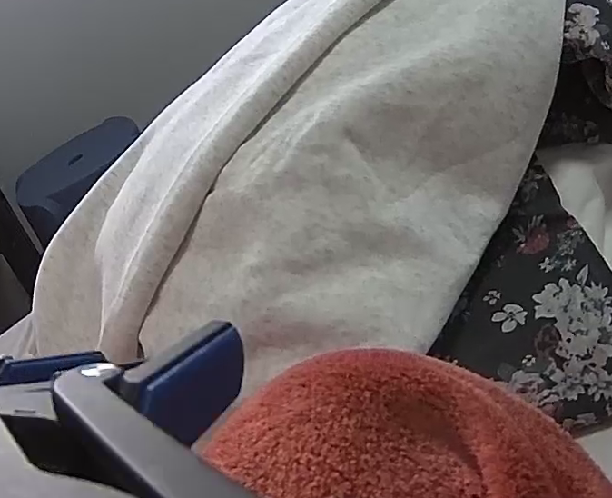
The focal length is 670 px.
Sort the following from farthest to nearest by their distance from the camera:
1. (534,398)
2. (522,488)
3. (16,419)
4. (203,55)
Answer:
1. (203,55)
2. (534,398)
3. (522,488)
4. (16,419)

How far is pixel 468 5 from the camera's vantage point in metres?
0.374

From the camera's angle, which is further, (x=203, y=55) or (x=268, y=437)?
(x=203, y=55)

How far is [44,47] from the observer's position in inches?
49.54

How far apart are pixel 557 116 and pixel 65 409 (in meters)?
0.392

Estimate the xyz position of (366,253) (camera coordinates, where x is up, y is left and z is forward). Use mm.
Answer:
(-2, -30, 342)

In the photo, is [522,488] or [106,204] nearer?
[522,488]

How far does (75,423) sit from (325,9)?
0.367 metres

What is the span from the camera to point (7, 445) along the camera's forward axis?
74 millimetres

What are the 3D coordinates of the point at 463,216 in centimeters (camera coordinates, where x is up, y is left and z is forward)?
(1.7, -8.2, 34.6)

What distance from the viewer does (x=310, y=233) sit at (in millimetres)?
347

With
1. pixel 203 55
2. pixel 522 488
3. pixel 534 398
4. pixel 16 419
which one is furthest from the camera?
pixel 203 55

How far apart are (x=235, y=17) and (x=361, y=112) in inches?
45.88

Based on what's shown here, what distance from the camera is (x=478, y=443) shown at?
0.150m

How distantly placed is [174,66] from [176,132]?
1.015m

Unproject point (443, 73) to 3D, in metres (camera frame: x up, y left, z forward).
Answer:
(0.094, -0.072, 0.348)

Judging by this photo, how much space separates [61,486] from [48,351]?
0.426 m

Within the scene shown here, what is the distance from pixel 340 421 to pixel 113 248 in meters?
0.307

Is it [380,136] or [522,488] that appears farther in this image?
[380,136]

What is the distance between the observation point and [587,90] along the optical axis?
1.329 feet

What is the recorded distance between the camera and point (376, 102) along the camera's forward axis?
0.352 metres

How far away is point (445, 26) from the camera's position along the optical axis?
370mm

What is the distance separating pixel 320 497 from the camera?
0.159 metres
